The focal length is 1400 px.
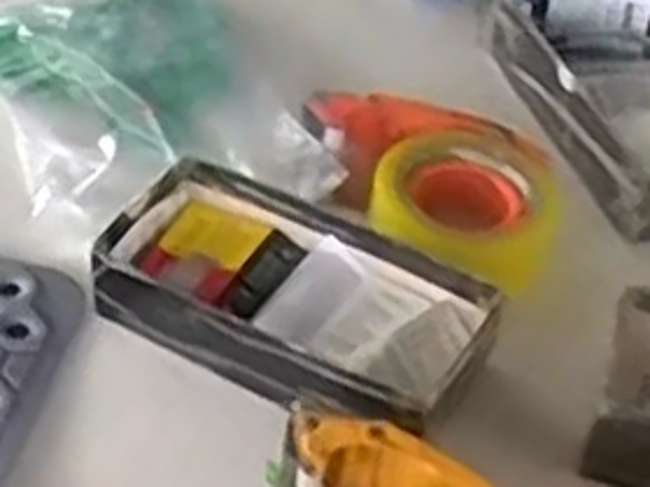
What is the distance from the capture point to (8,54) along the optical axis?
3.291 feet

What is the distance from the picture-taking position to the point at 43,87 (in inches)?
38.69

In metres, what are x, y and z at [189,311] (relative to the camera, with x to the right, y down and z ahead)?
(-0.075, 0.038, 0.775)

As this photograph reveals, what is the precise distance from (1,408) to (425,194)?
30.4 cm

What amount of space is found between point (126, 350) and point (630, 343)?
288mm

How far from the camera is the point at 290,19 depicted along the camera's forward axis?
3.629 ft

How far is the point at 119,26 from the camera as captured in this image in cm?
100.2

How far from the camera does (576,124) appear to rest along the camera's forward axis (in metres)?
0.979

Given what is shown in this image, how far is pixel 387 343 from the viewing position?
78.3 cm

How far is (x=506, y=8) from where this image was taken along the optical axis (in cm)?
104.9

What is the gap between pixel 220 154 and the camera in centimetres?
92.8

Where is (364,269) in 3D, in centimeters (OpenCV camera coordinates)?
(2.3, 1.5, 85.2)

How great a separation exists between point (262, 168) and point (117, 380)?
184mm

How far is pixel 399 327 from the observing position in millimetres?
816

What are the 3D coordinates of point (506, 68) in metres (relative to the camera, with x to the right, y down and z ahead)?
(0.130, -0.127, 1.047)
